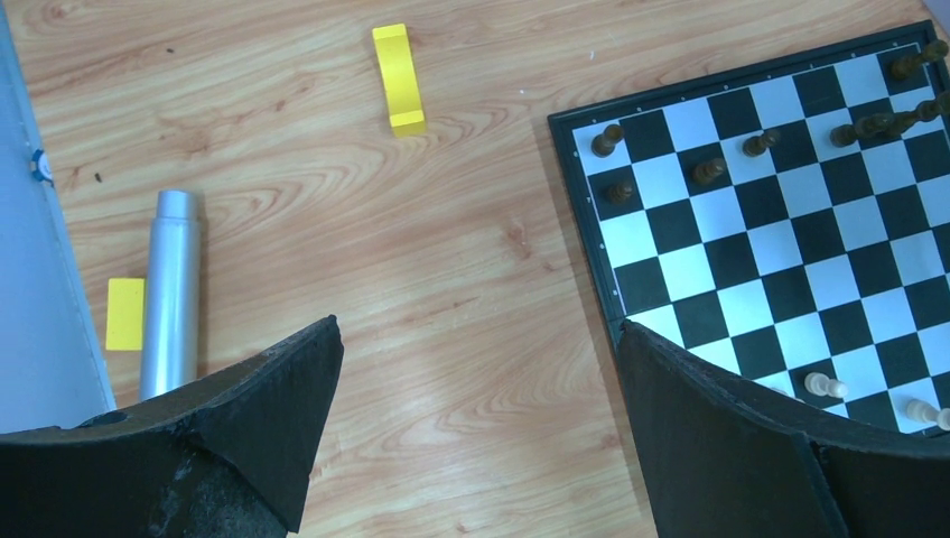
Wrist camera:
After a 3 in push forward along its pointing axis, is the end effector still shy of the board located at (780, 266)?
yes
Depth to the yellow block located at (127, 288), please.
13.2 in
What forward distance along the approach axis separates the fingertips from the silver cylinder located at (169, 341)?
3.5 in
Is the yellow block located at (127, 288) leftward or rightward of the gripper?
left
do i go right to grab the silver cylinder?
no
